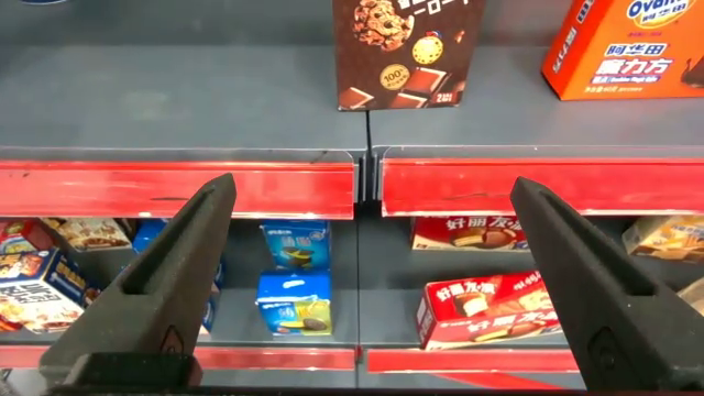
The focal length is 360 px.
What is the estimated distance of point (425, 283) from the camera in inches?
24.01

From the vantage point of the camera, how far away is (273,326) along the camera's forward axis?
52.7cm

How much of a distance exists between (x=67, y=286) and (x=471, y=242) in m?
0.620

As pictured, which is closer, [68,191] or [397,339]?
[68,191]

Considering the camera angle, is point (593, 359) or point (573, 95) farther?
point (573, 95)

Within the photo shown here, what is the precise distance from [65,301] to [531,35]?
65.8 cm

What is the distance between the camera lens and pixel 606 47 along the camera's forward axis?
0.235 metres

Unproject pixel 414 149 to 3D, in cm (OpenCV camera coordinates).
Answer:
(4.2, -3.2, 23.8)

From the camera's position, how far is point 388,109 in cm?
26.3

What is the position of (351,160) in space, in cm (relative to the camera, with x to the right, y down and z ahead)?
(0.1, -2.5, 23.7)

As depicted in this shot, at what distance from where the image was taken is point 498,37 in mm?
325

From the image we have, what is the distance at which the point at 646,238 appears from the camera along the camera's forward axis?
592mm

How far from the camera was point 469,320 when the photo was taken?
1.536 ft

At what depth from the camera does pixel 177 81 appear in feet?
0.972

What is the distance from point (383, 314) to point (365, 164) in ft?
1.320

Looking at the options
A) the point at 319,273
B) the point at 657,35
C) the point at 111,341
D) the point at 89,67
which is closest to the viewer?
the point at 111,341

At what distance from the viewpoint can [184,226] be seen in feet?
0.311

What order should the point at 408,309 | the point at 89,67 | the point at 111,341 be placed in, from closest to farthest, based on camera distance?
1. the point at 111,341
2. the point at 89,67
3. the point at 408,309

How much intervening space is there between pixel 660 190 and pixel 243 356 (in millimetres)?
553

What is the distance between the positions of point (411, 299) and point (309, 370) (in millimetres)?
199

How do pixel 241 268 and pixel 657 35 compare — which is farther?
pixel 241 268

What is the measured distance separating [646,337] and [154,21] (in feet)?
1.440

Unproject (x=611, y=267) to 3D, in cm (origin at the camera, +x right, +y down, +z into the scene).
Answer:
(6.3, 1.7, 8.6)
